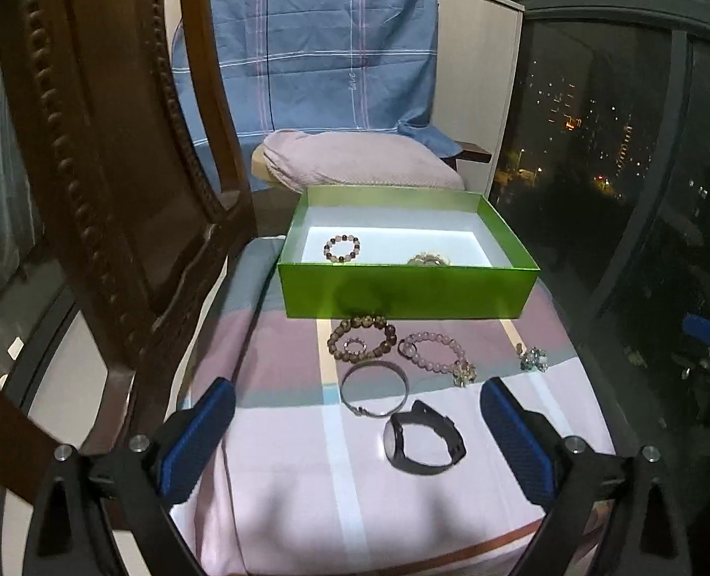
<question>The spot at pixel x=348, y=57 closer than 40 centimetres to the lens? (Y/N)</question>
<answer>N</answer>
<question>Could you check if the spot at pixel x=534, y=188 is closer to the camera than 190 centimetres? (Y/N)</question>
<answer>Y</answer>
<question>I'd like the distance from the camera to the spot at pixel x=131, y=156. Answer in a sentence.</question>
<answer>The camera sees the spot at pixel x=131, y=156 at a depth of 15.8 centimetres.</answer>
